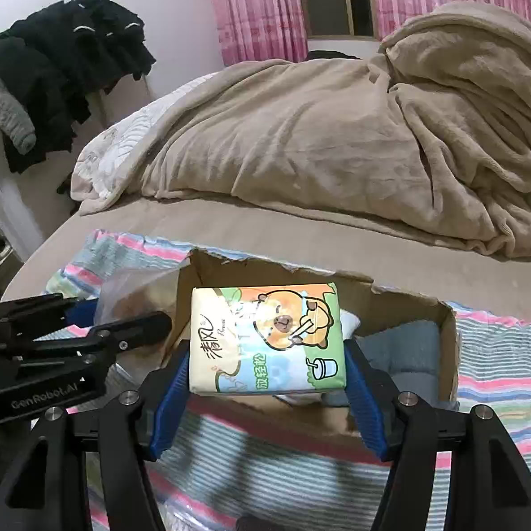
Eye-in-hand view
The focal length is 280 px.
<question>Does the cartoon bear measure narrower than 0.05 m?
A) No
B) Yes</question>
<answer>B)</answer>
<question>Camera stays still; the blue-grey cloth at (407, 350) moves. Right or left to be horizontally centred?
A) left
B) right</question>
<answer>A)</answer>
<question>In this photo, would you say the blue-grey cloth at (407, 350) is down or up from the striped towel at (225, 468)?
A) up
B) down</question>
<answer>A)</answer>
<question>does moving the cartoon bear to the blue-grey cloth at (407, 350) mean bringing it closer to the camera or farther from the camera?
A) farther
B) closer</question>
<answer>A)</answer>
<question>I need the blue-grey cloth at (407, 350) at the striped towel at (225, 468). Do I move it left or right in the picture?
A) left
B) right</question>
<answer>A)</answer>
